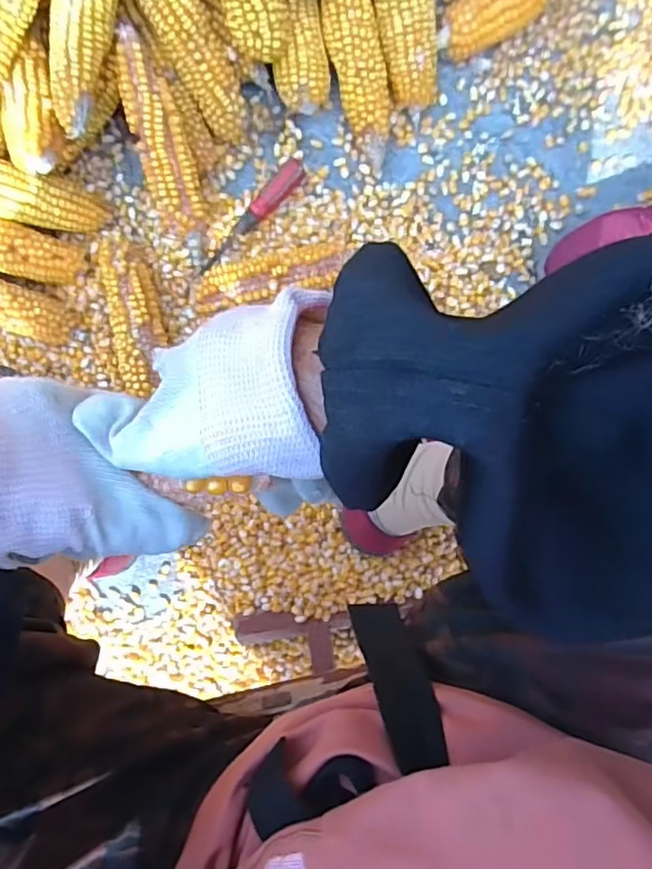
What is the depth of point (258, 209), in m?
0.550
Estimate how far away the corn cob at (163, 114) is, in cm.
51.7
